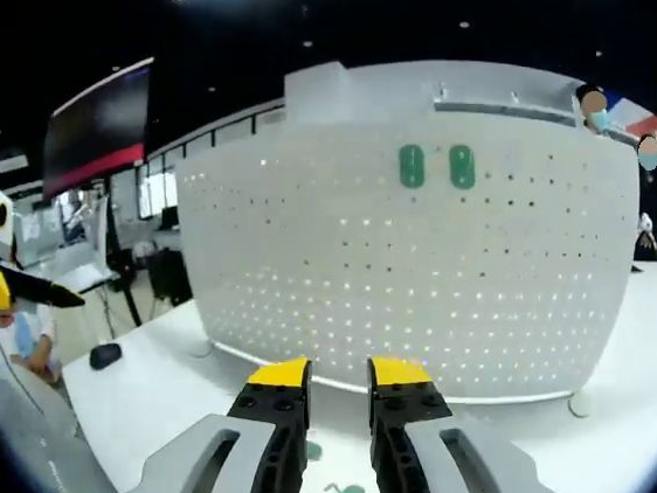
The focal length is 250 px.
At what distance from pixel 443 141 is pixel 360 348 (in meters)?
0.268

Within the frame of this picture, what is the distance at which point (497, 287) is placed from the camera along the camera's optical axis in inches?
8.66

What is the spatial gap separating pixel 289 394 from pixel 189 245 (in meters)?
0.406

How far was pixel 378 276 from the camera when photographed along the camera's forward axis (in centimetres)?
27.2

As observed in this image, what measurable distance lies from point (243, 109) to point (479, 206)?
4.345 meters

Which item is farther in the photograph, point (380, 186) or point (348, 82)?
point (348, 82)

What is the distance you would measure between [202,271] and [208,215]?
10.8cm

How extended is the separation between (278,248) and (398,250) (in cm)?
15.1

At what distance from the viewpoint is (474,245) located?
0.729 ft

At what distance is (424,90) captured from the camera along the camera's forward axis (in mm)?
2195

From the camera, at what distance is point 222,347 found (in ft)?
1.462

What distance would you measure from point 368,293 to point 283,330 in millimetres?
152

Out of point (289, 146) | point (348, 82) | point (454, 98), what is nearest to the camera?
point (289, 146)

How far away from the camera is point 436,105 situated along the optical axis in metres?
1.734

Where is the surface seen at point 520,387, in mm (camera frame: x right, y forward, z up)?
(267, 225, -201)

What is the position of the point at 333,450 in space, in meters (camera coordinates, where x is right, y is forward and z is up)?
(0.003, 0.226, -0.249)

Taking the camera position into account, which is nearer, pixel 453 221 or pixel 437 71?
pixel 453 221

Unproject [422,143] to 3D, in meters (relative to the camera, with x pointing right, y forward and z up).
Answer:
(0.093, 0.218, 0.103)

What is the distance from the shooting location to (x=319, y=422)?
274 millimetres

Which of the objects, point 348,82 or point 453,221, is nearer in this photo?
point 453,221

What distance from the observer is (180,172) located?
1.209 feet

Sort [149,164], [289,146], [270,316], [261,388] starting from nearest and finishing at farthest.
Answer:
[261,388] < [289,146] < [270,316] < [149,164]

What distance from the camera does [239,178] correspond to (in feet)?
1.038
